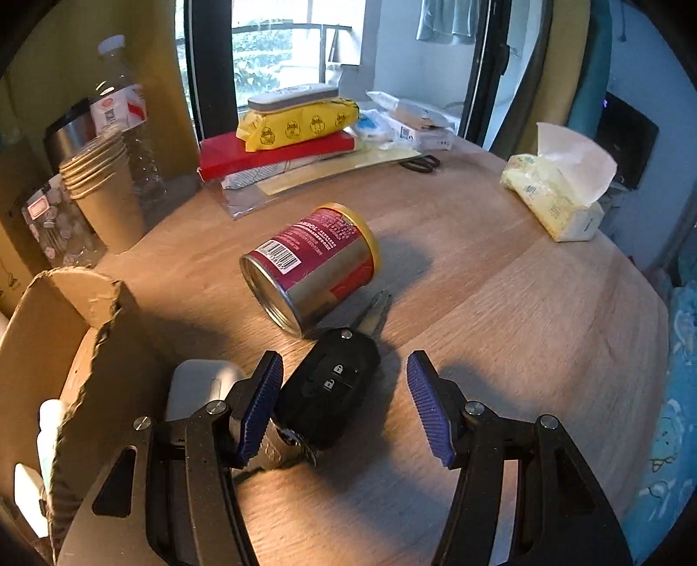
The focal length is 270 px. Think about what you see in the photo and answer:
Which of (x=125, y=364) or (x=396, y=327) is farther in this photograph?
(x=396, y=327)

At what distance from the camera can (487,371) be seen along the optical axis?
5.60 inches

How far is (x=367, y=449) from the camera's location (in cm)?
11.6

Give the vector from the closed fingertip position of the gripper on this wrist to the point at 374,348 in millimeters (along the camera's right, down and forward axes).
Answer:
(14, -3, 8)

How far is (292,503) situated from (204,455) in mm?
74

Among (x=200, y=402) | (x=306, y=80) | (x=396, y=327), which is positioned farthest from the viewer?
(x=306, y=80)

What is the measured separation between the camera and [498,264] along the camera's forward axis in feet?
0.659

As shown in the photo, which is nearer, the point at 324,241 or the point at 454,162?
the point at 324,241

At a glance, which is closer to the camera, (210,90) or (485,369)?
(485,369)

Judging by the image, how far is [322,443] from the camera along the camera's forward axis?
0.334ft

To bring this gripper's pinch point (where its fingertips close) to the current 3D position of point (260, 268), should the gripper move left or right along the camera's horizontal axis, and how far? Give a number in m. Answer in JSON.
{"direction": "left", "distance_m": 0.040}

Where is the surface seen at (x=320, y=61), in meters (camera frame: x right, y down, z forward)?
(-0.191, -1.746, 1.559)

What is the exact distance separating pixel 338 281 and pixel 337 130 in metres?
0.234

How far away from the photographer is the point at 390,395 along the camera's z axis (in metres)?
0.135

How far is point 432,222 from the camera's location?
0.234m

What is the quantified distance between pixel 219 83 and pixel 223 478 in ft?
1.583

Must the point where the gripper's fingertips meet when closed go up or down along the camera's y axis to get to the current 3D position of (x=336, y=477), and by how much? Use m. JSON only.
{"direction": "down", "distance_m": 0.057}

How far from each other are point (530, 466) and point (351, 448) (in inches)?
3.48

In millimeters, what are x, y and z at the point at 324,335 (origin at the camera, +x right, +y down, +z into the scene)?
(-11, 27, 140)

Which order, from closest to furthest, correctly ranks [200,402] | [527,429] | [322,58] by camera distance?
[527,429]
[200,402]
[322,58]

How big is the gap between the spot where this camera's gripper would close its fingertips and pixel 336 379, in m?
0.013

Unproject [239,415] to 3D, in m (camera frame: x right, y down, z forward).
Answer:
(-0.033, 0.041, 0.073)

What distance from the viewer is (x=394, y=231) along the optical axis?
0.223 meters

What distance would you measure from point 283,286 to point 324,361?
42 mm

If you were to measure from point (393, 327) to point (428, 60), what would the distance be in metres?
2.488

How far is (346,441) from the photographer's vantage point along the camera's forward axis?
4.66 inches

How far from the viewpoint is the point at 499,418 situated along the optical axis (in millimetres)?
68
